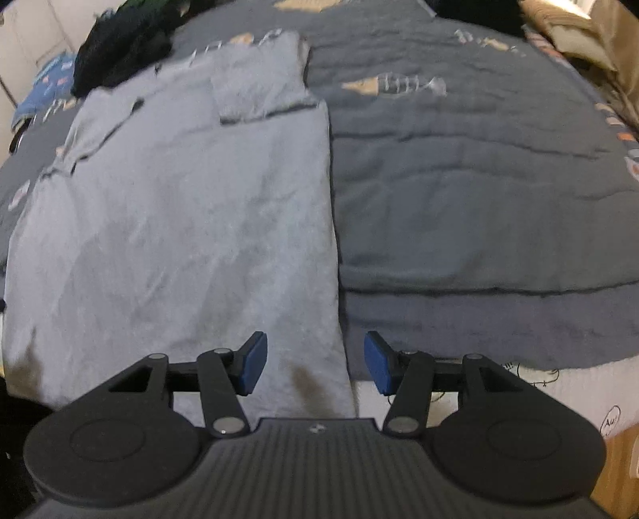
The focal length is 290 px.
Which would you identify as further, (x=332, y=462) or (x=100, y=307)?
(x=100, y=307)

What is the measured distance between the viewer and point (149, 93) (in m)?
0.400

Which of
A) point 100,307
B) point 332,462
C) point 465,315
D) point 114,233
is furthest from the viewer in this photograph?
point 114,233

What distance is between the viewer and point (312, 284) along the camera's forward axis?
8.43 inches

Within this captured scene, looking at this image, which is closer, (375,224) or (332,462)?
(332,462)

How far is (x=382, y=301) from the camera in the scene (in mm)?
217

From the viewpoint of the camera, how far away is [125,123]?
369mm

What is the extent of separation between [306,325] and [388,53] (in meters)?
0.439

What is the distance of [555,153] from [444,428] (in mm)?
363

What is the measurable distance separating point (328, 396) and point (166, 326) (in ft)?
0.459

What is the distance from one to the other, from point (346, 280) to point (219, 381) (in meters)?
0.154

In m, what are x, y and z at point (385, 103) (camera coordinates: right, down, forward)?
(0.081, -0.190, 0.302)

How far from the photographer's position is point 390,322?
8.29 inches

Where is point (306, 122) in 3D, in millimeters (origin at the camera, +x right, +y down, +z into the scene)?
(-10, -156, 293)

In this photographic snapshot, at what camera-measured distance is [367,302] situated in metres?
0.218

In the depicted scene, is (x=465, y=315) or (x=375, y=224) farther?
(x=375, y=224)

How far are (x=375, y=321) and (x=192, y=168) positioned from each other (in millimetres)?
235

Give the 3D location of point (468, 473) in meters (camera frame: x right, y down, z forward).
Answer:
(0.027, 0.037, 0.038)

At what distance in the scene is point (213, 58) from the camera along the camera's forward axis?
0.434 meters

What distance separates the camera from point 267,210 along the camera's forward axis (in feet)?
0.800

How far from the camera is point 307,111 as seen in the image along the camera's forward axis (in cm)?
30.4

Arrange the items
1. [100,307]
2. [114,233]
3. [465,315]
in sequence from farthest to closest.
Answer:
[114,233]
[100,307]
[465,315]

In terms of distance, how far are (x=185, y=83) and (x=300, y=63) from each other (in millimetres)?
207
